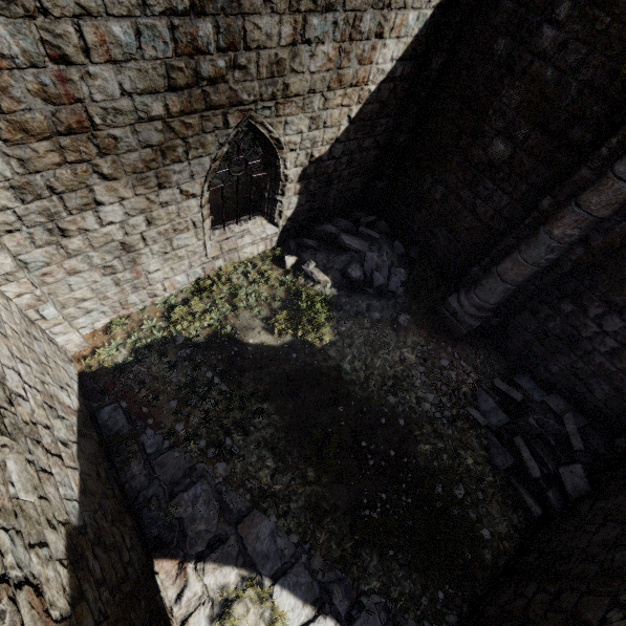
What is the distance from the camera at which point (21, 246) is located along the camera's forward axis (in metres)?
5.10

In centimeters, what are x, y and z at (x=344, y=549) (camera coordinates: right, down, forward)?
(60, 454, 644)

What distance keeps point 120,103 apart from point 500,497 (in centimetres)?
996

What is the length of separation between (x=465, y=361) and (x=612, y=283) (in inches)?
136

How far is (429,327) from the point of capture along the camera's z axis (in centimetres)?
908

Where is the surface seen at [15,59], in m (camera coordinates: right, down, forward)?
(-3.12, -2.66, 3.51)

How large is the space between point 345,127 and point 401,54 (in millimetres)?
1632

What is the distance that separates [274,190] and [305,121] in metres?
1.77

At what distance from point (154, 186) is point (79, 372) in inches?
170

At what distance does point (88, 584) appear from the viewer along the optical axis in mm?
3287

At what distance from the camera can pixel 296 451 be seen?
23.3 feet

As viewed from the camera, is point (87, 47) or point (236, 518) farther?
point (236, 518)

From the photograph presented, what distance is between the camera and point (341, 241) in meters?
9.13

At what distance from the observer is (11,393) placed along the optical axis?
383 cm

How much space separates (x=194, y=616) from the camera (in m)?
5.51

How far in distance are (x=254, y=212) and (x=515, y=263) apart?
694 cm

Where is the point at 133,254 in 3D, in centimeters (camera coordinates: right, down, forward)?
(-354, -116, 661)

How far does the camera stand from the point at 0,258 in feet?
15.2

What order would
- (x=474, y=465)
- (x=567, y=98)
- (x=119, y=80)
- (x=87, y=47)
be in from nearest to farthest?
(x=87, y=47) < (x=119, y=80) < (x=567, y=98) < (x=474, y=465)

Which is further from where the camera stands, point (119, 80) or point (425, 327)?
point (425, 327)

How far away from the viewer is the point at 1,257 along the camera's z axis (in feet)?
15.2

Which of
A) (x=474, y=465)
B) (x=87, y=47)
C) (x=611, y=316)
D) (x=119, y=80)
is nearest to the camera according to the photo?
(x=87, y=47)

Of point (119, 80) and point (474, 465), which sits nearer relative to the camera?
point (119, 80)
